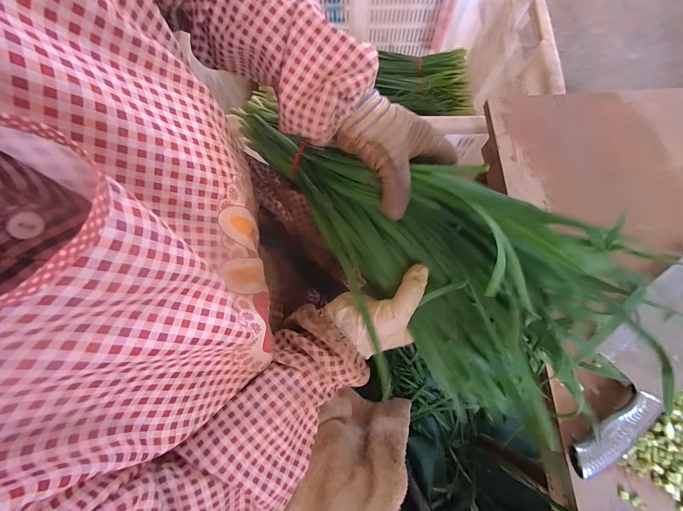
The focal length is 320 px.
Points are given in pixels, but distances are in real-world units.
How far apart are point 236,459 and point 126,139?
0.227m

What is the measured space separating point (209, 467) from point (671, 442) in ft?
1.490

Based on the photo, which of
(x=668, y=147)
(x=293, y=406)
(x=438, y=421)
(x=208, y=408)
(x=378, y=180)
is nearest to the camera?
(x=208, y=408)

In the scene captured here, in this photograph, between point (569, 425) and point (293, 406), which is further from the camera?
point (569, 425)

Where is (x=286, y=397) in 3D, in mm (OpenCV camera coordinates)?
(-45, 117, 261)

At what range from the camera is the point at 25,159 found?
0.135 m

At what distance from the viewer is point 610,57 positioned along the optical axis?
981 mm

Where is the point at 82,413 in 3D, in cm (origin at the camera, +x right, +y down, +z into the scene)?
(-13.2, 8.0, 16.5)

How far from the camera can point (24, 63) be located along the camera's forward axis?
5.32 inches

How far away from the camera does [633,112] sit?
44.2 centimetres

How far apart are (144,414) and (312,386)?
0.127 meters

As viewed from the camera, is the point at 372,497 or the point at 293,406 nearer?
the point at 293,406

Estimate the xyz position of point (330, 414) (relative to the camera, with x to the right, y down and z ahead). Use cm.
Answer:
(-1.2, 19.4, 38.4)

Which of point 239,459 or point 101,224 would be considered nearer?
point 101,224

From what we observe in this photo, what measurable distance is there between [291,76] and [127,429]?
0.270 m

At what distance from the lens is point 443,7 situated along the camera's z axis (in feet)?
2.504

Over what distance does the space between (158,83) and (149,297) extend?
0.133m

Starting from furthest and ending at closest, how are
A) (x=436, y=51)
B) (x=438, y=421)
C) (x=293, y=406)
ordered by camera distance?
1. (x=436, y=51)
2. (x=438, y=421)
3. (x=293, y=406)

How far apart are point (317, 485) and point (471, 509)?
1.549ft

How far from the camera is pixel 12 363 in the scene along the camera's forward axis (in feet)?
0.413

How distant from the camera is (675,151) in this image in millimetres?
433

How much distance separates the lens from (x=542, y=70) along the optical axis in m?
0.556

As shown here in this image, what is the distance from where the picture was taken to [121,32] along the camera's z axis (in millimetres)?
173
